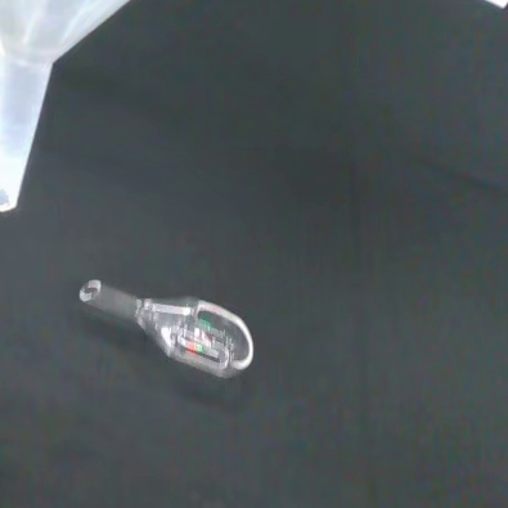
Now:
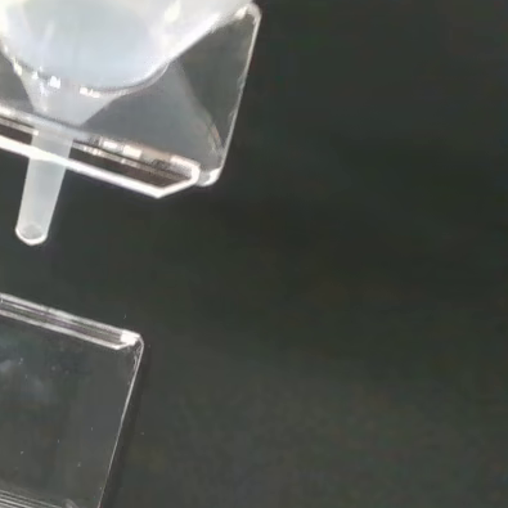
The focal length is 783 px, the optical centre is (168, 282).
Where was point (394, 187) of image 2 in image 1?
[204, 63]
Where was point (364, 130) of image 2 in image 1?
[183, 17]
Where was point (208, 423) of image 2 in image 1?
[52, 219]
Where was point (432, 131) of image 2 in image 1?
[237, 24]
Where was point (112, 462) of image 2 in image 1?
out of view
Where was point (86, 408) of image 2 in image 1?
out of view
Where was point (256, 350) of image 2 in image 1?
[90, 172]
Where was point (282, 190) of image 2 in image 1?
[115, 58]
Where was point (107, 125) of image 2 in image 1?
out of view
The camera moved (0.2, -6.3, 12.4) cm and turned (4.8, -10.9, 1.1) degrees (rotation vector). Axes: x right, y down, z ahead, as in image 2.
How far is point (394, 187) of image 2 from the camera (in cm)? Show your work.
Match in image 1: (204, 63)
Lens distortion: small
With the camera's turn undone = (204, 63) rotated by (-4.8, 10.9, -1.1) degrees = (351, 126)
Shift in y = 126 - 187 = -61 px
Pixels from centre = 126 - 282 = -156 px
Depth = (focal length * move down - pixels from centre * move ahead) / shift = (783 * (-6.3) - (-156) * 12.4) / (-61) = (-4932.9 - (-1934.4)) / (-61) = -2998.5 / (-61) = 49.2 cm
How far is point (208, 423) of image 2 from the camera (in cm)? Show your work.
Match in image 1: (52, 219)
Lens distortion: small
With the camera's turn undone = (52, 219) rotated by (-4.8, 10.9, -1.1) degrees = (201, 286)
Shift in y = 286 - 423 = -137 px
Pixels from centre = 286 - 282 = 4 px
Depth = (focal length * move down - pixels from centre * move ahead) / shift = (783 * (-6.3) - 4 * 12.4) / (-137) = (-4932.9 - 49.6) / (-137) = -4982.5 / (-137) = 36.4 cm
